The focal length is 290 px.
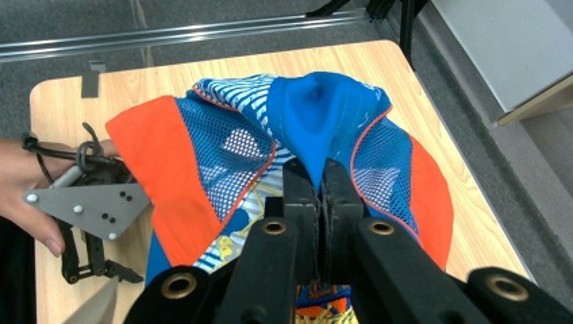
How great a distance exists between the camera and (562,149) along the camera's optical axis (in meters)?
1.380

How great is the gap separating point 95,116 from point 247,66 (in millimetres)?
233

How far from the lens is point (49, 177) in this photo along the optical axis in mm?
257

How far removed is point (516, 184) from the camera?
124.9 centimetres

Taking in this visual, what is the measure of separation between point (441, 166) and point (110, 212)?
455mm

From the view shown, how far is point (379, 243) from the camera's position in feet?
0.212

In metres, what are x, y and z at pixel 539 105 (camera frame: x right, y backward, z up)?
(1.093, -1.256, 0.240)

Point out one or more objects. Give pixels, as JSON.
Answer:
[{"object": "blue cloth", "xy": [318, 127]}]

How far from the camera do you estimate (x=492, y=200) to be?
1198 mm

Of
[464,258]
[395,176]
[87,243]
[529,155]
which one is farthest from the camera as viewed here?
[529,155]

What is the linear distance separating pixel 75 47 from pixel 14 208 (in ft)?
3.855

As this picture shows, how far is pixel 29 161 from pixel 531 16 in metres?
1.541

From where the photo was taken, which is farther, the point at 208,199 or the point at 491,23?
the point at 491,23

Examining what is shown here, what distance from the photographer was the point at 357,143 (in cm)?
13.2

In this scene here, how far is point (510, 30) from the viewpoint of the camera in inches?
46.65

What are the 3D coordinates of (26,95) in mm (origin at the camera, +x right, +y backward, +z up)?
(-935, -1050, 240)

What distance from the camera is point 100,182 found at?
25.6 cm

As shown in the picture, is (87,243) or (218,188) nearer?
(218,188)
